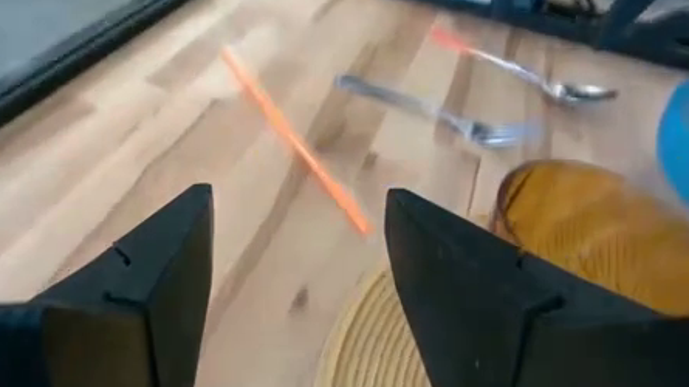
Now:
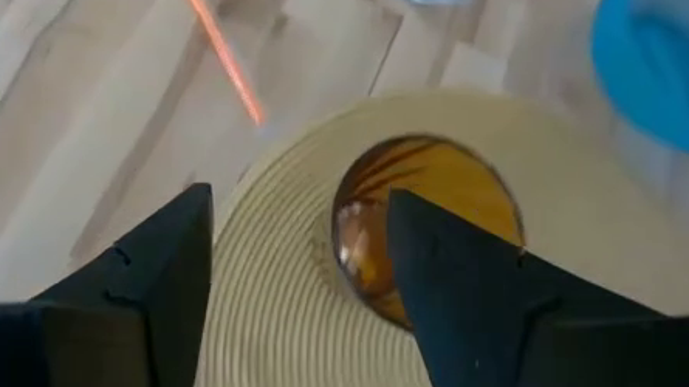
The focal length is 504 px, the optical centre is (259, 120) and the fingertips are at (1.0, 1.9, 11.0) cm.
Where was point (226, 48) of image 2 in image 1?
[327, 175]
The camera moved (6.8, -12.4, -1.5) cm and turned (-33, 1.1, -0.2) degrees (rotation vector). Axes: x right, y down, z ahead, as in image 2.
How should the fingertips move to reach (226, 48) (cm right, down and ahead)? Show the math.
Match in image 1: (327, 175)
Lens distortion: small
Without the rotation = (327, 175) rotated by (33, -1.1, 0.2) degrees = (324, -134)
Shift in y = -134 - 48 = -182 px
Pixels from centre = -134 - 120 = -254 px
Depth = (focal length × move down - pixels from centre × move ahead) / shift = (504 × (-12.4) - (-254) × (-1.5)) / (-182) = (-6249.6 - 381) / (-182) = -6630.6 / (-182) = 36.4 cm
Right of the camera = (x - centre x) × depth / focal length = (226 - 259) × 36.4 / 504 = -2.4 cm
Down from the camera = (y - centre y) × depth / focal length = (48 - 120) × 36.4 / 504 = -5.2 cm
From the fingertips = (right, down, depth) - fingertips = (-2.4, -5.2, 36.4) - (1.0, 1.9, 11.0) = (-3.4, -7.1, 25.4) cm
Would closing now pinch that exact spot? no
